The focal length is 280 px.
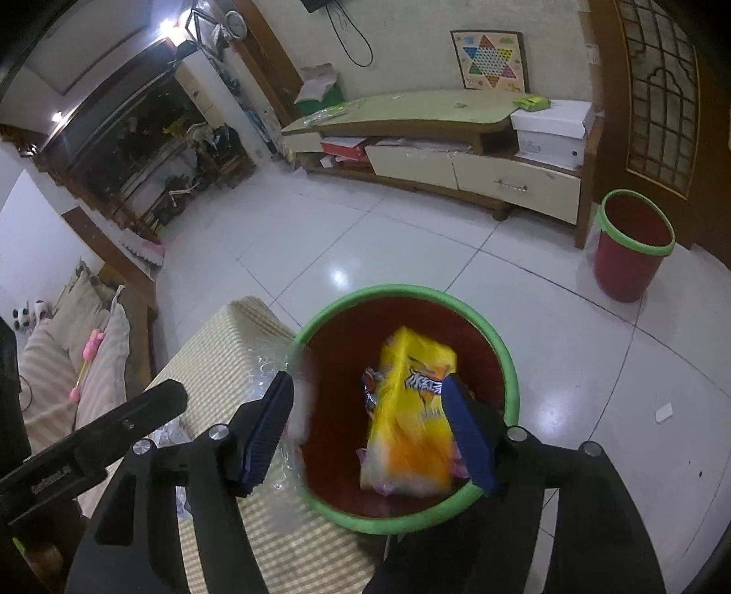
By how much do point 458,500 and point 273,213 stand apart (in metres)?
1.853

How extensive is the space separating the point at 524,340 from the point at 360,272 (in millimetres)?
629

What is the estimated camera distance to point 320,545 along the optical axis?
0.196 meters

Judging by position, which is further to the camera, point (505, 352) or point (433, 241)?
point (433, 241)

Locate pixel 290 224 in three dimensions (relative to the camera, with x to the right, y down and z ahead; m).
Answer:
(-0.429, -0.473, 1.516)

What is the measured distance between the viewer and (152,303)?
5.656 feet

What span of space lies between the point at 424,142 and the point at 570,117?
580mm

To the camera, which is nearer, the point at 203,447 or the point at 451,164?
the point at 203,447

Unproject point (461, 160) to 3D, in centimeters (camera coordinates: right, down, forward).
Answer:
(33.4, -52.0, 85.7)

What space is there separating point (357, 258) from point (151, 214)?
413.2 cm

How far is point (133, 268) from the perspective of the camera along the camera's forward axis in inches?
70.85

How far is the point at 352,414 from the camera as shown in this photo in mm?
367

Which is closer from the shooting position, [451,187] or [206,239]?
[451,187]

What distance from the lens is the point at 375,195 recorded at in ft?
4.406

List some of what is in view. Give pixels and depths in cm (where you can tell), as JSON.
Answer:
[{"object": "bin", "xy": [507, 367], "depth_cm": 21.2}, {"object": "yellow bag", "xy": [411, 411]}]

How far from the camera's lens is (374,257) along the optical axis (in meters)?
1.072

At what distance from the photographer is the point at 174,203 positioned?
3331 mm

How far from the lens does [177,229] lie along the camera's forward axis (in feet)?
9.435
